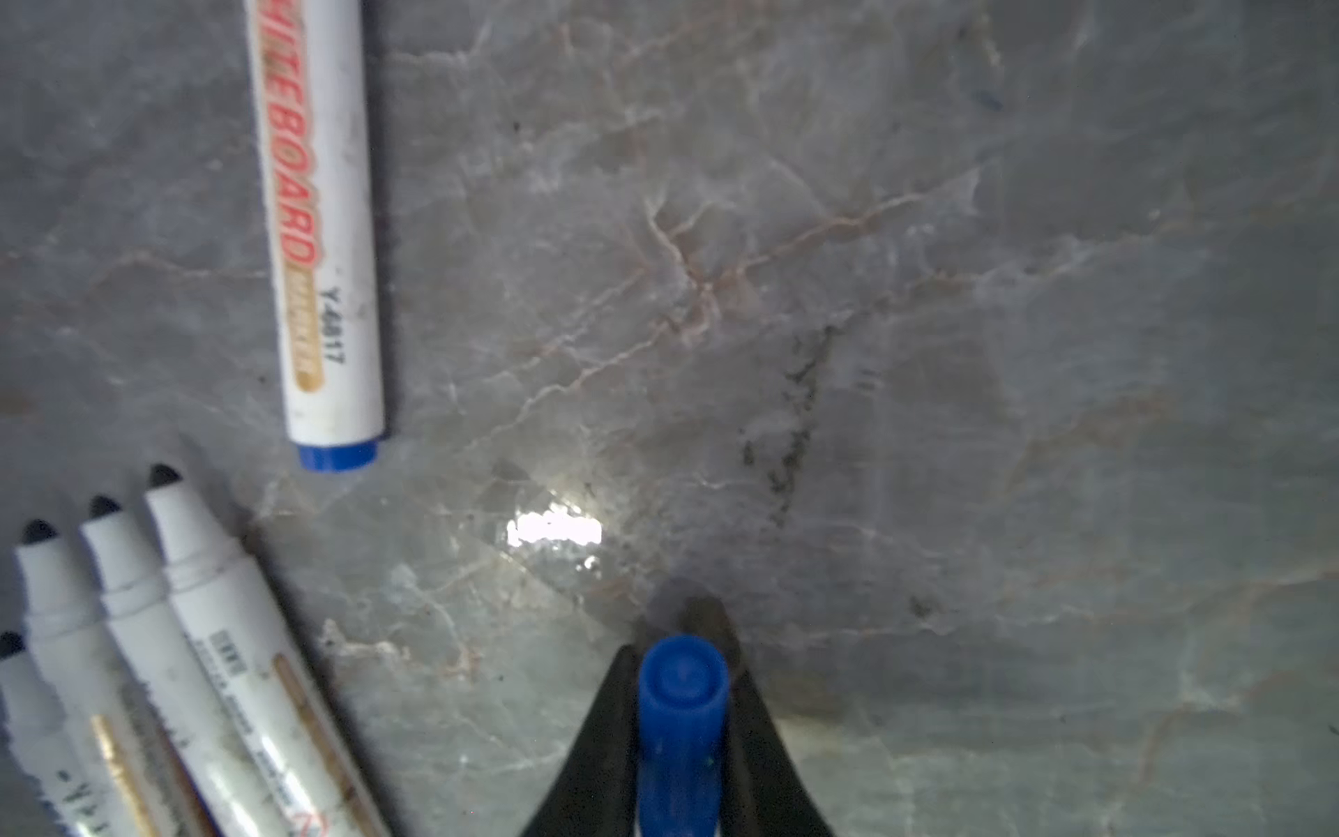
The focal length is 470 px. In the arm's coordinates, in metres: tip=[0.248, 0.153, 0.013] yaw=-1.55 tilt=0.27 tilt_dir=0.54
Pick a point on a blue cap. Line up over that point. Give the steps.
Blue cap: pixel (685, 675)
Spot straight below the gripper: (672, 671)
Offset right in the image ~ 0.004 m
Offset up in the image ~ 0.013 m
Image right, in the arm's axes = (cos(yaw), sin(yaw)) = (cos(-1.55), sin(-1.55)) = (0.021, -1.000)
Image up, in the arm's axes = (-sin(yaw), cos(yaw)) = (1.000, 0.021)
Move = offset right * image right + offset up * image up = 0.004 * (0.021, -1.000) + 0.013 * (1.000, 0.021) = (0.013, -0.004) m
New position = tip + move = (0.248, 0.153) + (0.013, -0.004) = (0.261, 0.149) m
Distance to move = sqrt(0.013**2 + (-0.004)**2) = 0.014 m
Lined up before the move (within 0.02 m)? 0.014 < 0.02, so yes
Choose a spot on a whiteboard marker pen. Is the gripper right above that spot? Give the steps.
Whiteboard marker pen: pixel (220, 597)
Spot straight below the gripper: (672, 671)
Offset right in the image ~ -0.091 m
Offset up in the image ~ 0.014 m
Image right, in the arm's axes = (cos(yaw), sin(yaw)) = (cos(-1.55), sin(-1.55)) = (0.021, -1.000)
Image up, in the arm's axes = (-sin(yaw), cos(yaw)) = (1.000, 0.021)
Move = offset right * image right + offset up * image up = -0.091 * (0.021, -1.000) + 0.014 * (1.000, 0.021) = (0.012, 0.091) m
New position = tip + move = (0.248, 0.153) + (0.012, 0.091) = (0.260, 0.244) m
Distance to move = sqrt(0.012**2 + 0.091**2) = 0.092 m
Lined up (within 0.02 m)? 0.092 >= 0.02, so no
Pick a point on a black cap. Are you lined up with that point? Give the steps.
Black cap: pixel (164, 475)
Spot straight below the gripper: (672, 671)
Offset right in the image ~ -0.100 m
Offset up in the image ~ 0.036 m
Image right, in the arm's axes = (cos(yaw), sin(yaw)) = (cos(-1.55), sin(-1.55)) = (0.021, -1.000)
Image up, in the arm's axes = (-sin(yaw), cos(yaw)) = (1.000, 0.021)
Move = offset right * image right + offset up * image up = -0.100 * (0.021, -1.000) + 0.036 * (1.000, 0.021) = (0.034, 0.101) m
New position = tip + move = (0.248, 0.153) + (0.034, 0.101) = (0.282, 0.254) m
Distance to move = sqrt(0.034**2 + 0.101**2) = 0.107 m
Lined up (within 0.02 m)? 0.107 >= 0.02, so no
